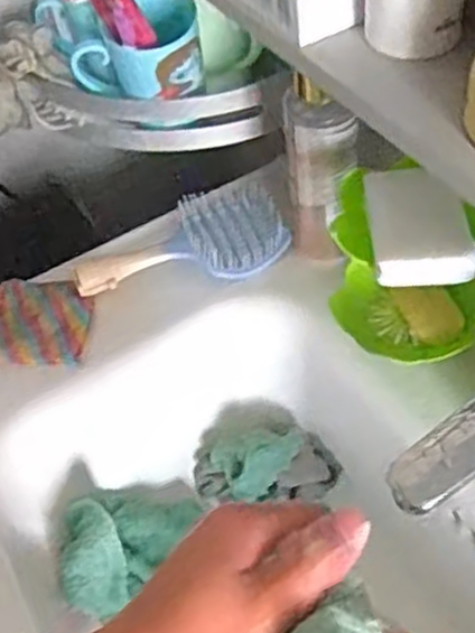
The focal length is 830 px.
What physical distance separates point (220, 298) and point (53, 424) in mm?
171

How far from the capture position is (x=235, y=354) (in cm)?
71.7

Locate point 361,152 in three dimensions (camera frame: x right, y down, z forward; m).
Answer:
(0.096, -0.128, 0.636)

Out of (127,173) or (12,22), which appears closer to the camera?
(12,22)

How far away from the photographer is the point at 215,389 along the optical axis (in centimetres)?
72.2

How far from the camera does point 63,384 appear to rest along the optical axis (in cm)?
67.4

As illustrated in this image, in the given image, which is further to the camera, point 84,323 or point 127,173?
point 127,173

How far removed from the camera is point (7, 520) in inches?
25.33

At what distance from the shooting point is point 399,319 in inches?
24.42

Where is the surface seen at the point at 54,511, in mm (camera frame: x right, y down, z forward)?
(-146, 155, 683)

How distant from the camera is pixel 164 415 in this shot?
714mm

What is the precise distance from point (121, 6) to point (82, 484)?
38.0cm

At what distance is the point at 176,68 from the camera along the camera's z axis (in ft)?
2.211

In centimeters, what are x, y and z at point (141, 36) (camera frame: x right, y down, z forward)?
(-7.5, -22.0, 64.0)

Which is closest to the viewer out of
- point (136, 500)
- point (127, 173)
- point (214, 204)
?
point (136, 500)

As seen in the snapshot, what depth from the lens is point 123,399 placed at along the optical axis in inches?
27.44

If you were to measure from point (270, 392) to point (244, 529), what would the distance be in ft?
1.228

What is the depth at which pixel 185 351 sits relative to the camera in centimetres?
70.2

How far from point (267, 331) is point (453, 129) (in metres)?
0.327

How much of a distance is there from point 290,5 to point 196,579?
32.4cm

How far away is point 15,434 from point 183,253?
0.666ft

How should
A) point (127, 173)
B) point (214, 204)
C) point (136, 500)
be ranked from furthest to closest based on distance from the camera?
point (127, 173), point (214, 204), point (136, 500)
